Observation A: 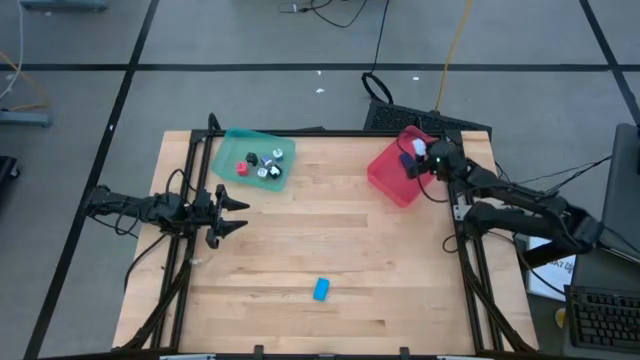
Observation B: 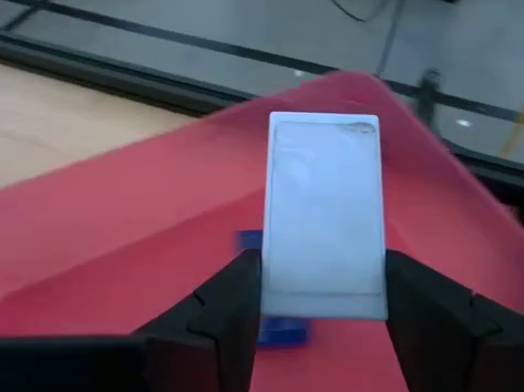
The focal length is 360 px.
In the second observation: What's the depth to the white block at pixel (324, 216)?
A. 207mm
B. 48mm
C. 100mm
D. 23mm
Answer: C. 100mm
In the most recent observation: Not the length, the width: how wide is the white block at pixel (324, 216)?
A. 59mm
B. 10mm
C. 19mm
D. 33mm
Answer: D. 33mm
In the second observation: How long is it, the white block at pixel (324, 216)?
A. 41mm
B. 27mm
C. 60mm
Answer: C. 60mm
